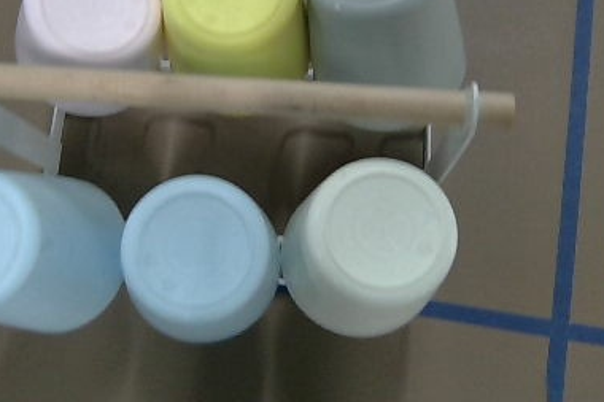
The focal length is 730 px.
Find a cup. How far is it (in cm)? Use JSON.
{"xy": [13, 250], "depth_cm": 28.9}
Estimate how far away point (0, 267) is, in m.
0.288
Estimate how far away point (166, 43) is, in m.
0.323
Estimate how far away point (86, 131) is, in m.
0.458
